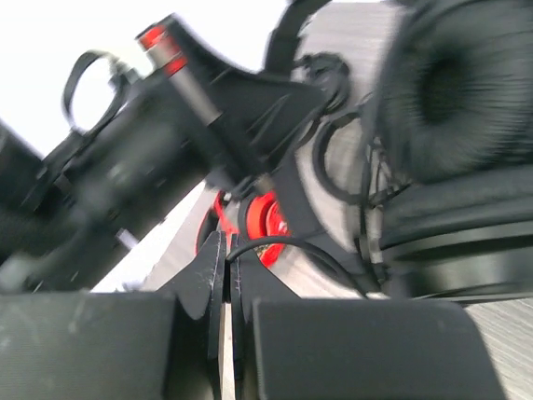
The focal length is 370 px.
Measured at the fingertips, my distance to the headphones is 0.081 m.
